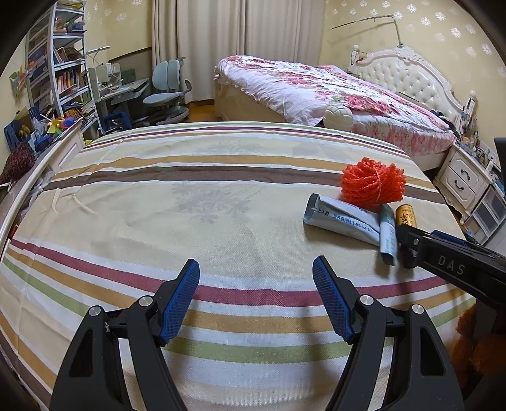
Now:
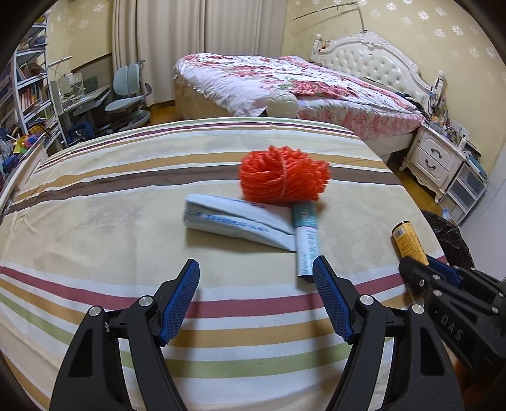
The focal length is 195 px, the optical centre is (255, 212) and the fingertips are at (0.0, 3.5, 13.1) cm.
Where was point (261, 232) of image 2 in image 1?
[368, 232]
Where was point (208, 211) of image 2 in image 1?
[334, 212]
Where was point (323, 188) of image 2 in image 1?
[402, 195]
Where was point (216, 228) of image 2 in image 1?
[336, 226]
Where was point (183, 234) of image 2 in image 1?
[301, 230]
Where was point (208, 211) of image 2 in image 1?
[333, 211]
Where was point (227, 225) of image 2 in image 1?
[348, 225]
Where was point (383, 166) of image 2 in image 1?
[431, 186]
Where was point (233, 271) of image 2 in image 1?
[348, 264]
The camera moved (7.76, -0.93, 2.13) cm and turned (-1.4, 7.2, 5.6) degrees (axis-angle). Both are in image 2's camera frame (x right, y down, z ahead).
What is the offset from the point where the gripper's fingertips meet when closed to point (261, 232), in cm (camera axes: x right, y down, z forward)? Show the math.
In image 1: (368, 232)
Lens distortion: too large to triangulate
Depth by eye ~ 14.1 cm
Right of the camera = (x - centre x) * depth / focal length = (261 - 255) * 14.1 / 195 = 0.4 cm
Down from the camera = (y - centre y) * depth / focal length = (232 - 212) * 14.1 / 195 = 1.4 cm
Offset = (right, down, depth) - fingertips = (0.4, 1.4, 14.1) - (0.0, 3.5, 13.1) = (0.4, -2.1, 1.0) cm
Would closing now pinch that exact spot? no
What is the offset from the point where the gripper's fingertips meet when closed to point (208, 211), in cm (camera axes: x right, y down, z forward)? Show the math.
In image 1: (334, 212)
Lens distortion: small
With the camera's turn undone = (334, 212) rotated by (1.4, -7.2, -5.6) degrees = (306, 201)
Disparity in x = 306 - 208 = 98 px
Pixels from centre = 306 - 255 = 51 px
Depth = (focal length * move right - pixels from centre * move ahead) / disparity = (195 * 7.76 - 51 * 2.13) / 98 = (1513.2 - 108.63) / 98 = 1404.57 / 98 = 14.3 cm
Right of the camera = (x - centre x) * depth / focal length = (208 - 255) * 14.3 / 195 = -3.4 cm
Down from the camera = (y - centre y) * depth / focal length = (211 - 212) * 14.3 / 195 = -0.1 cm
Offset = (right, down, depth) - fingertips = (-3.4, -0.1, 14.3) - (0.0, 3.5, 13.1) = (-3.4, -3.6, 1.2) cm
Would closing now pinch that exact spot? no
